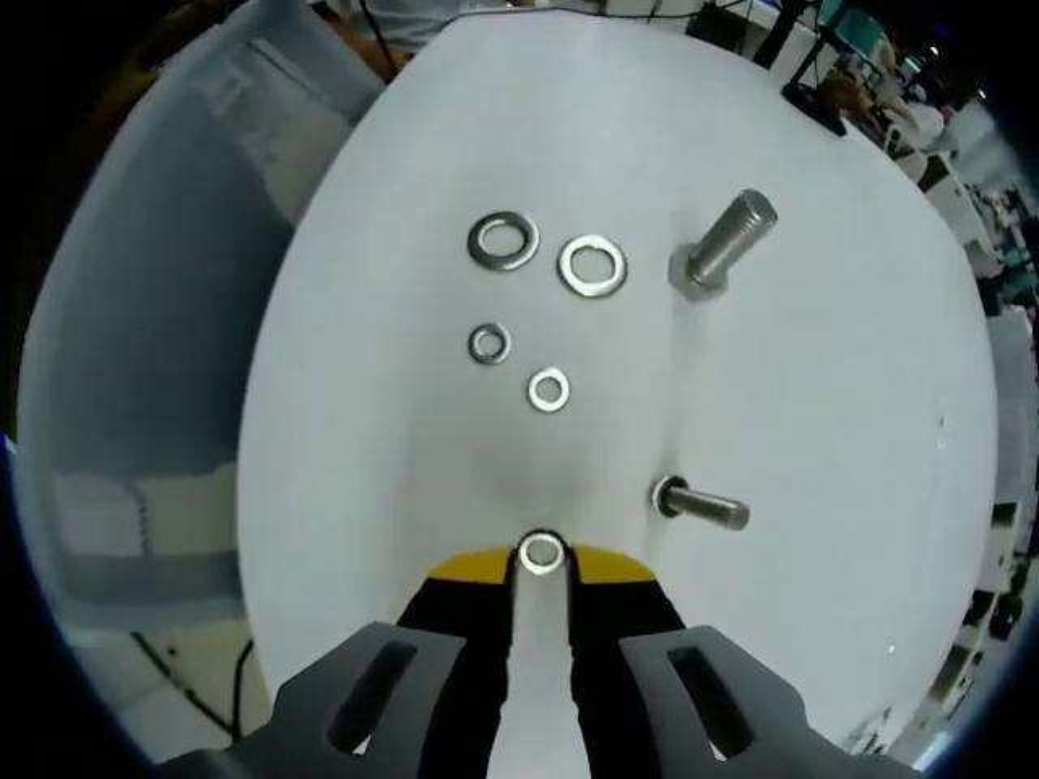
breadth of the small washer at column 549, row 374: 1.8 centimeters
